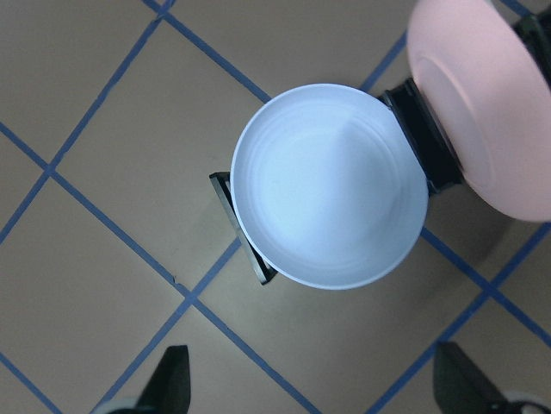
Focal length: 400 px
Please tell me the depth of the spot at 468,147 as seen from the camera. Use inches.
About 12.0 in
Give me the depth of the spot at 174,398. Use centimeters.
About 12.5 cm
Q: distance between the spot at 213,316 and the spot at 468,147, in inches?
About 13.0 in
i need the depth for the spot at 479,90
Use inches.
About 10.1 in
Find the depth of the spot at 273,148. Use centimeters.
About 40.6 cm
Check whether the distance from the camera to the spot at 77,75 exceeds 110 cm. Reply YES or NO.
NO
